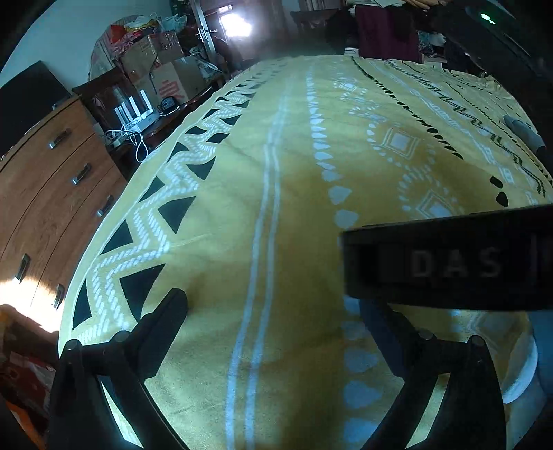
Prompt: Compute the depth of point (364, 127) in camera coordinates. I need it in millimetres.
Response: 215 mm.

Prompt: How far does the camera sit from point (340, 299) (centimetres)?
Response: 10.1 cm.

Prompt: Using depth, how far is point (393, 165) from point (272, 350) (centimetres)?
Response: 17.3 cm.

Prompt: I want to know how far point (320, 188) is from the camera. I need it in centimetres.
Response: 15.3 cm.

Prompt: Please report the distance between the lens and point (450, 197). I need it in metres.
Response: 0.126 m.

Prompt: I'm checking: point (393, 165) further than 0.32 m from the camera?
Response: No.

